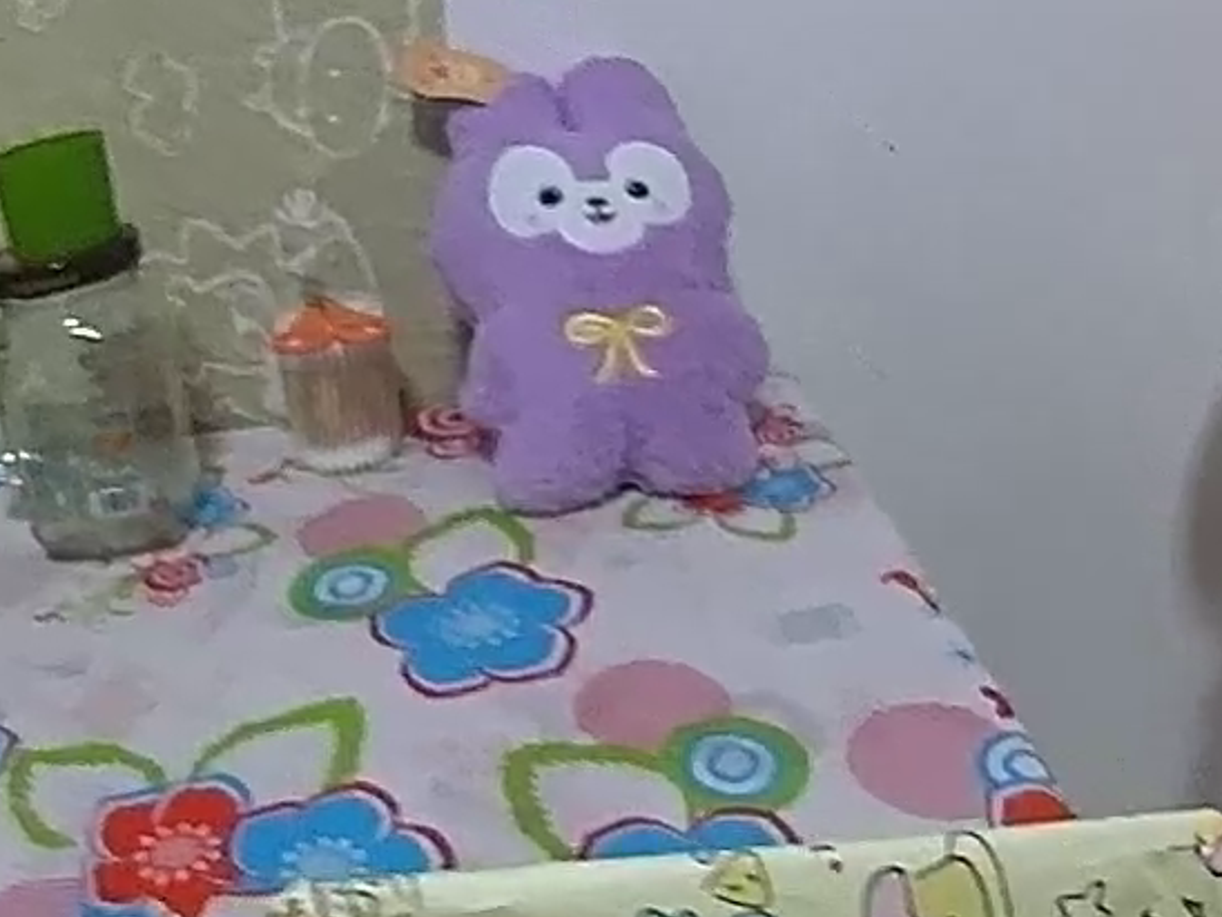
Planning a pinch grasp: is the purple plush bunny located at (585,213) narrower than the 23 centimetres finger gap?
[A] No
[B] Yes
[B] Yes

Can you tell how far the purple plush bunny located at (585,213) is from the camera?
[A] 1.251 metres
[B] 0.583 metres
[B] 0.583 metres

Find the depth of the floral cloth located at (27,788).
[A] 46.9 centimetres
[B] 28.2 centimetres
[A] 46.9 centimetres

